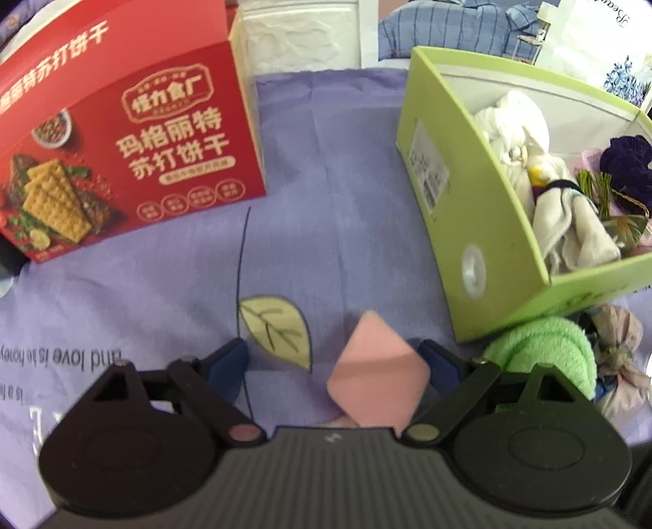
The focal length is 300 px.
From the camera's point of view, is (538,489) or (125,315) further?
(125,315)

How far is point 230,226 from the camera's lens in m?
0.184

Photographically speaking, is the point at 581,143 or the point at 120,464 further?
the point at 581,143

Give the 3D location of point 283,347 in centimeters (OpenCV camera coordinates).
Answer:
(-2.7, 3.9, 15.0)

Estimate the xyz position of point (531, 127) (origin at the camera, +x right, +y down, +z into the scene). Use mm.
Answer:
(142, -104, 168)

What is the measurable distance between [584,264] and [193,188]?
0.228 meters

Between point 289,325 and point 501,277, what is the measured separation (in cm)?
10.5

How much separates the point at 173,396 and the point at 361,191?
16.4 centimetres

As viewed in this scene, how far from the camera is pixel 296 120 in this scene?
9.13 inches

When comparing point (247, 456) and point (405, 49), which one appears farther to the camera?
point (405, 49)

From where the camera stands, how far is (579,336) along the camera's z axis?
102 millimetres

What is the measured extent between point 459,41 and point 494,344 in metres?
0.271

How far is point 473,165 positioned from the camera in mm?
115

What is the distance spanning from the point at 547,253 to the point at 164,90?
212 mm

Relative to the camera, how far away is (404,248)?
17.9cm

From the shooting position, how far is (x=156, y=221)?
185 mm

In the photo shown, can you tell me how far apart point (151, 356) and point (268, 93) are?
0.238 m

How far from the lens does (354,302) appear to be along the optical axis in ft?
0.532

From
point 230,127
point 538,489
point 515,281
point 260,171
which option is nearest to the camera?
point 538,489

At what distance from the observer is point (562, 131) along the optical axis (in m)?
0.198

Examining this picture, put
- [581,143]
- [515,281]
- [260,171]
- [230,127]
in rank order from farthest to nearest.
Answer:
[581,143] > [260,171] > [230,127] > [515,281]

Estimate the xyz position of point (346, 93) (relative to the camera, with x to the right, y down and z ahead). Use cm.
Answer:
(1.0, -16.3, 24.5)

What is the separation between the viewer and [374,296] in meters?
0.164
